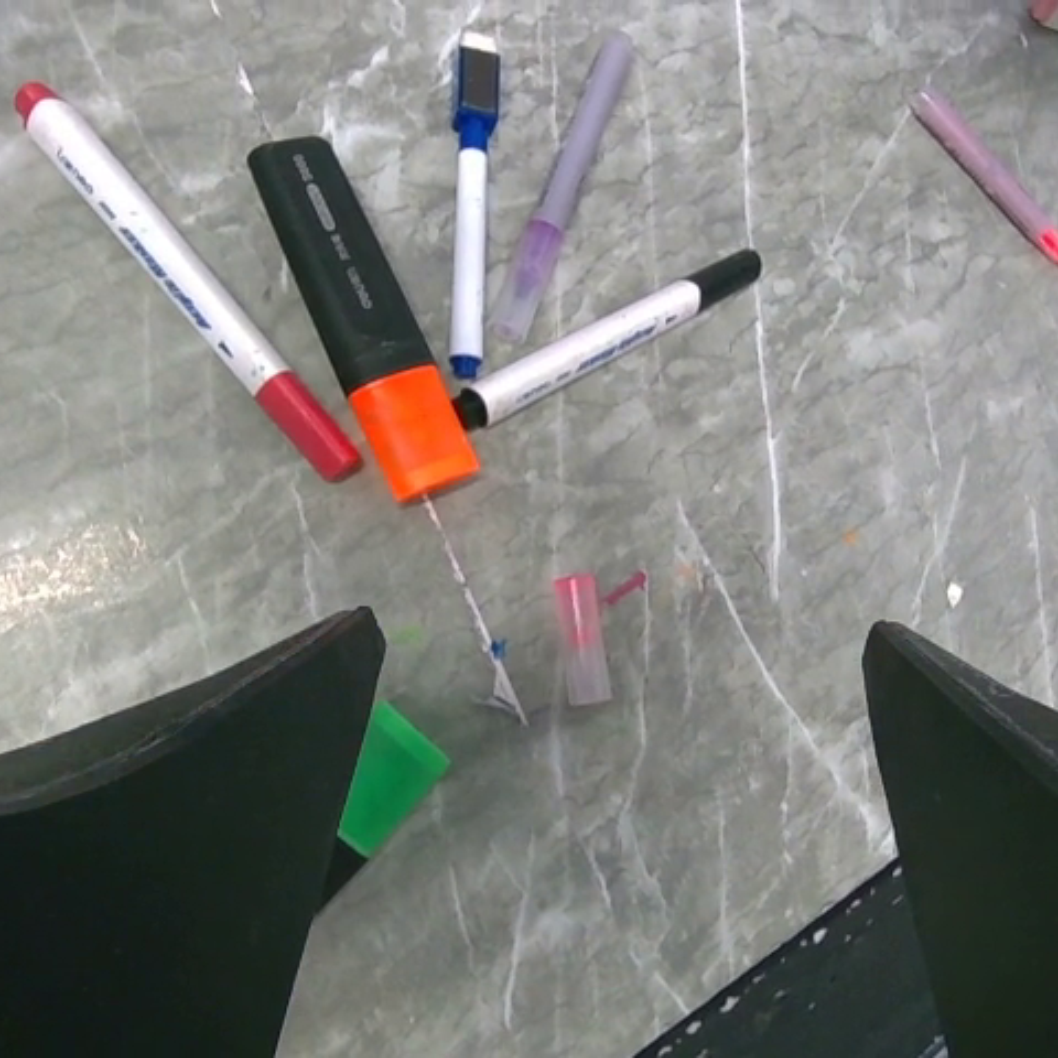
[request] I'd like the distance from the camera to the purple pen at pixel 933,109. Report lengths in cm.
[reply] About 36.1 cm.
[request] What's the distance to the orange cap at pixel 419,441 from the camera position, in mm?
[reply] About 240 mm.
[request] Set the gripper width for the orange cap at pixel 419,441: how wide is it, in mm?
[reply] About 25 mm.
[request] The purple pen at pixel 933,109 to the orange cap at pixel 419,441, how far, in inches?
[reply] About 10.5 in.
